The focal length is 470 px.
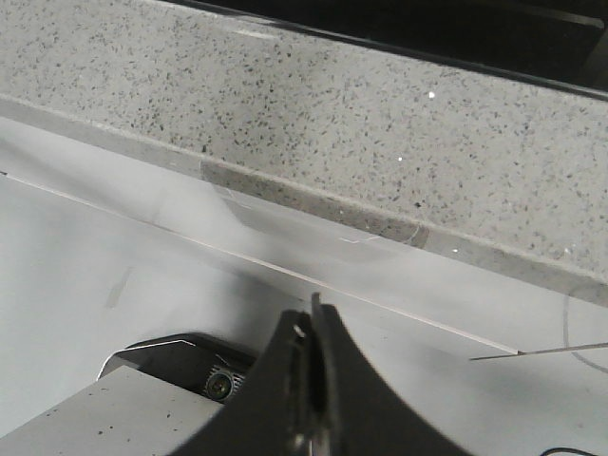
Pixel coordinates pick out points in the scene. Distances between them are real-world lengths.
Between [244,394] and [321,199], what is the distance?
16.1 cm

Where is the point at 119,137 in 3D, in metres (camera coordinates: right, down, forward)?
(-0.098, -0.043, 0.255)

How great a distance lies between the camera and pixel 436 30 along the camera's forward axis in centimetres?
24.5

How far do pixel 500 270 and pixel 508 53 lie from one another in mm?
108

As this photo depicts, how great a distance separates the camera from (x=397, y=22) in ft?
0.818

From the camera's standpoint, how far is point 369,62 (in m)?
0.250

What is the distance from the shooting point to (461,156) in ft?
0.744

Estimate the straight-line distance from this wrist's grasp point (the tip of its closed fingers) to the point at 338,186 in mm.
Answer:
124

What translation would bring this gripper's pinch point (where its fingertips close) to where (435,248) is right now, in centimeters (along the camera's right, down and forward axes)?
(6.4, -1.6, 11.7)

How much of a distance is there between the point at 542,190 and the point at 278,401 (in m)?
0.187

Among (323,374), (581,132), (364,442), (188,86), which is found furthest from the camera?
(188,86)

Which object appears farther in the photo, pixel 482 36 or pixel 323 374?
pixel 482 36

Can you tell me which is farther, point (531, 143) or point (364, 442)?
point (531, 143)

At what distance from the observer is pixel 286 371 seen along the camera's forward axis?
3.29 inches

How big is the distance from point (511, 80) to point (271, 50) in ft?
0.414

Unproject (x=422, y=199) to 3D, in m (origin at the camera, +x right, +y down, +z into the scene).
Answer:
(0.058, -0.009, 0.223)

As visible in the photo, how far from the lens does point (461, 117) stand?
23.3cm

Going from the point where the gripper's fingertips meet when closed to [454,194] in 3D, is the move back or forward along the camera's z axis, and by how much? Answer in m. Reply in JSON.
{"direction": "forward", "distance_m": 0.105}

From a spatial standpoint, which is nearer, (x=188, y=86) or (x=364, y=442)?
(x=364, y=442)

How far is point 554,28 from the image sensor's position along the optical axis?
0.235 metres

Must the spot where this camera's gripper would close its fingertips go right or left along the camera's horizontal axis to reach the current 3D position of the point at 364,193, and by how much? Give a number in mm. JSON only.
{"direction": "right", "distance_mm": 28}

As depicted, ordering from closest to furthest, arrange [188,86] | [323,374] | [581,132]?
[323,374] < [581,132] < [188,86]

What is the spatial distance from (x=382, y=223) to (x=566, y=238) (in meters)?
0.081

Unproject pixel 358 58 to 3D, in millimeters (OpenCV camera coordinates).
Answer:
(31, -85, 251)

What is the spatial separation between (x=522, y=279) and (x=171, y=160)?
0.192 m

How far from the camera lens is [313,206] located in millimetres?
243

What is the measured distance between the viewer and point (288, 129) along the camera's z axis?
0.243 metres
